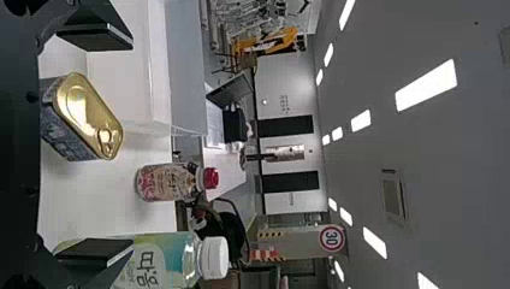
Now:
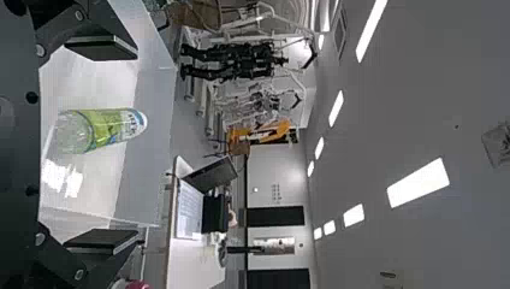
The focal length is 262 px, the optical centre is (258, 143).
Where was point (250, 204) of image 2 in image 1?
[260, 116]
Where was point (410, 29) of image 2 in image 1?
out of view
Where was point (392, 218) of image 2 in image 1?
[397, 122]
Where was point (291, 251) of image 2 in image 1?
[301, 156]
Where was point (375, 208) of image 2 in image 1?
[382, 113]
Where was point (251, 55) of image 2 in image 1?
out of view
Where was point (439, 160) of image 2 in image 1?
[450, 62]
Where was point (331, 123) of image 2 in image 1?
[341, 26]
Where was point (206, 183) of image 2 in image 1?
[225, 99]
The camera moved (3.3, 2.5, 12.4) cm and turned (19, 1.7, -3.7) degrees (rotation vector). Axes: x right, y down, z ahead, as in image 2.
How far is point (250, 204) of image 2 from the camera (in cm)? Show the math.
In image 1: (260, 116)
Lens distortion: small
Without the rotation = (260, 116) rotated by (-19, -1.7, 3.7) degrees = (251, 204)
Disparity in x = 251 - 250 = 1 px, too small to triangulate
Estimated depth ≈ 798.5 cm
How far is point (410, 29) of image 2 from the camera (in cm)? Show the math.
In image 1: out of view, so can't triangulate
Estimated depth ≈ 293.8 cm
